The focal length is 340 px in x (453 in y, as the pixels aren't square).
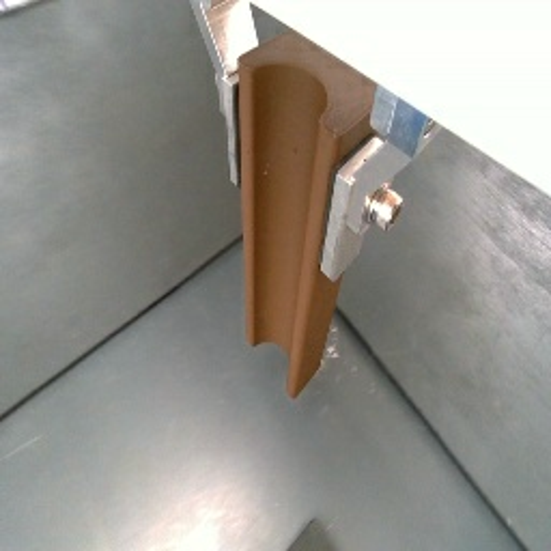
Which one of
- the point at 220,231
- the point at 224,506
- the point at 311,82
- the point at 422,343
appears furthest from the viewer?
the point at 220,231

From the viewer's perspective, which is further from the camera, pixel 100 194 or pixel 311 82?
pixel 100 194

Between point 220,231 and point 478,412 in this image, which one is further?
point 220,231

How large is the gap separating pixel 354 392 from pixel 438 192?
0.497 ft

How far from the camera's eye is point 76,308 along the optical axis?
0.302m

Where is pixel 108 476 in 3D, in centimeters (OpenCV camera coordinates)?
(-13.1, 12.2, 27.4)

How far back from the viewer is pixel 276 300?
0.698 ft

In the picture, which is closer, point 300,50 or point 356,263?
point 300,50

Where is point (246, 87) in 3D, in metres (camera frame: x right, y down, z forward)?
(-0.009, -0.054, 0.126)

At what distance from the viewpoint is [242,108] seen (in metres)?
0.134

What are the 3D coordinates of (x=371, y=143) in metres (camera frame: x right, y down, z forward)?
(0.033, -0.032, 0.108)

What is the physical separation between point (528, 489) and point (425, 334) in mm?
109

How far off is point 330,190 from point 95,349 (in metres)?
0.282

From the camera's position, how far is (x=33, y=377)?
29.1 centimetres

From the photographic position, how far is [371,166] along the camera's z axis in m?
0.105

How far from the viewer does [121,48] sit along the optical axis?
0.298m

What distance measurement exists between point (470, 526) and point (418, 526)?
0.041 metres

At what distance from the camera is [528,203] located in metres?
0.256

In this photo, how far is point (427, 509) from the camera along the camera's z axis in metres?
0.269

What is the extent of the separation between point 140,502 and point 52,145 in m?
0.233

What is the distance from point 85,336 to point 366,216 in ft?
0.930

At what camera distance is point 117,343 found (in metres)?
0.323

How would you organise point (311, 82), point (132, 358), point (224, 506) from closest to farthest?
point (311, 82) < point (224, 506) < point (132, 358)
